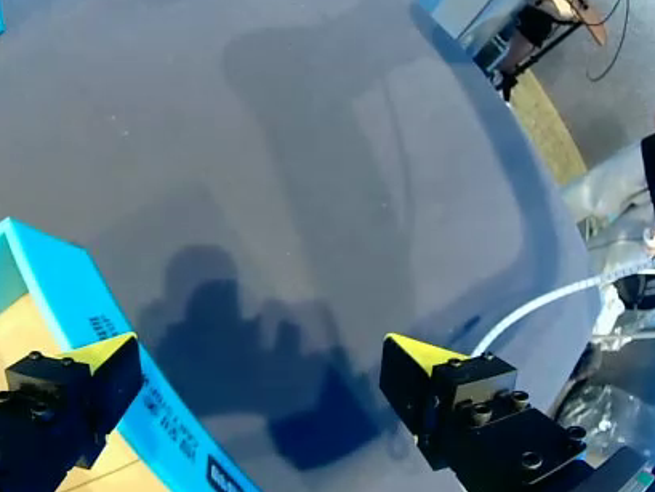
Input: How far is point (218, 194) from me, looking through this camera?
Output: 0.331 m.
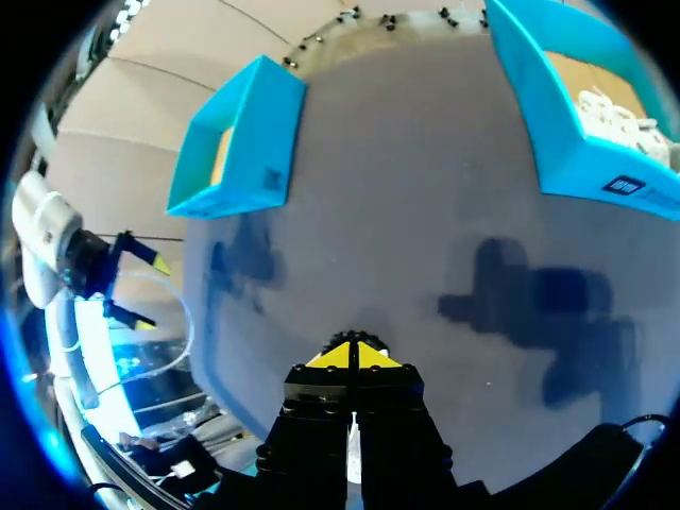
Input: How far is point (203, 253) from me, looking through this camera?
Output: 0.569 m.
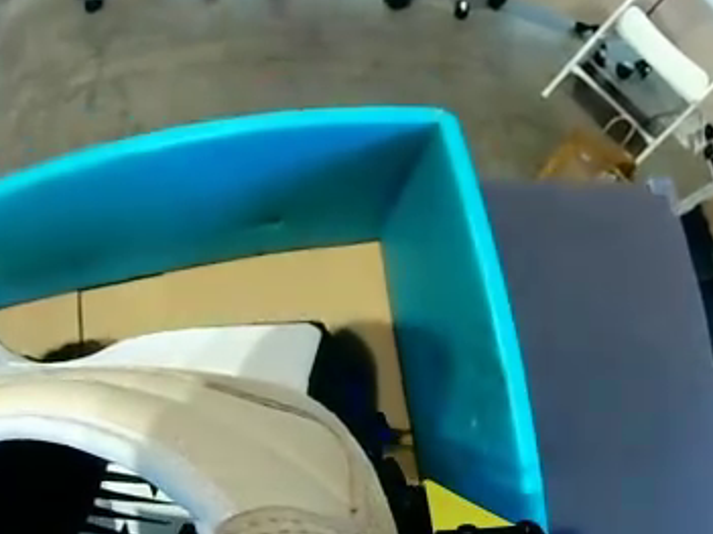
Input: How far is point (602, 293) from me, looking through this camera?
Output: 0.312 m.
